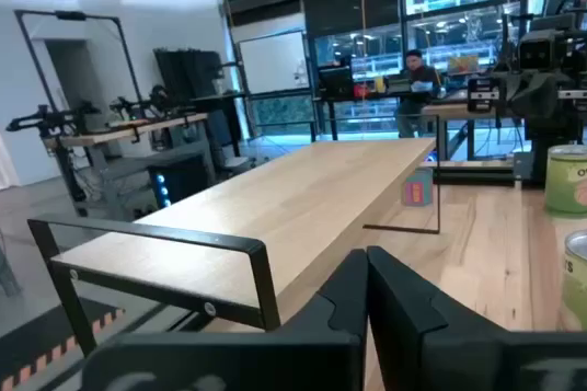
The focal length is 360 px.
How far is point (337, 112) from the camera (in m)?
4.32
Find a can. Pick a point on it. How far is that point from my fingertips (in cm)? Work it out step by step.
Where the fingertips would meet: at (364, 263), depth: about 11.0 cm
Can: at (574, 159), depth: about 51.3 cm
Forward = object depth - fingertip depth = 51.3 - 11.0 = 40.3 cm
Right of the fingertips: about 34.4 cm
Down from the fingertips: about -8.0 cm
Distance = sqrt(forward^2 + right^2 + down^2) = sqrt(40.3^2 + 34.4^2 + (-8.0)^2) = 53.6 cm
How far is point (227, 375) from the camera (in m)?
0.04
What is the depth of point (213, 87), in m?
4.33
